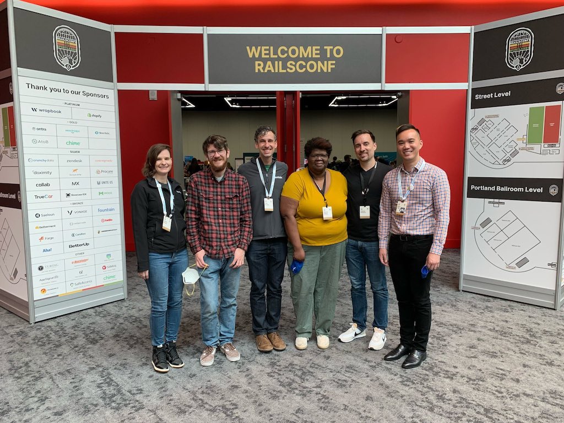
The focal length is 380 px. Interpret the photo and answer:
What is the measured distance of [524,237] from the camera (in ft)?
12.2

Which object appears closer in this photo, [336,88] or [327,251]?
[327,251]

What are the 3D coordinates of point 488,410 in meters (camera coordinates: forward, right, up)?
(2.08, 1.11, -1.07)

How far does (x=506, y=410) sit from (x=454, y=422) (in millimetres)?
346

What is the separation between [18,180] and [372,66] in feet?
11.3

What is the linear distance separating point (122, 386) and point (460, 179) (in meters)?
5.47

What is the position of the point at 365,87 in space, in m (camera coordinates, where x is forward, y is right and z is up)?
(3.83, 0.83, 1.23)

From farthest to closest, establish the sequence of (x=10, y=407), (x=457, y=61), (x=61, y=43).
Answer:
(x=457, y=61) → (x=61, y=43) → (x=10, y=407)

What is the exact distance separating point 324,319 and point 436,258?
3.14 ft

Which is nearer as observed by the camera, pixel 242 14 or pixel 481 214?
pixel 481 214

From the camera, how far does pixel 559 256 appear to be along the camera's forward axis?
3.54 meters

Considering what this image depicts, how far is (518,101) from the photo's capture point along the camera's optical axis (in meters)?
3.70

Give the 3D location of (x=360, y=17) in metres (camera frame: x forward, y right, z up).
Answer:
(5.82, 1.19, 2.94)

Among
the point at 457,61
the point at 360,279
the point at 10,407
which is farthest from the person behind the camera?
the point at 457,61

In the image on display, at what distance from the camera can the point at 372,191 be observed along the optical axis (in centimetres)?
273

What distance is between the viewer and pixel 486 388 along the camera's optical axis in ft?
7.50

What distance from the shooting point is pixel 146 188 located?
2.37 meters

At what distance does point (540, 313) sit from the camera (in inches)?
138

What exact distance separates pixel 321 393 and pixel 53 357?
1.93 meters

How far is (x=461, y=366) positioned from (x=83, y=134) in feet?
12.1

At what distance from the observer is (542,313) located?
349 cm

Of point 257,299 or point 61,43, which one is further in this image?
point 61,43

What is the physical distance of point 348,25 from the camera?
5.82 meters
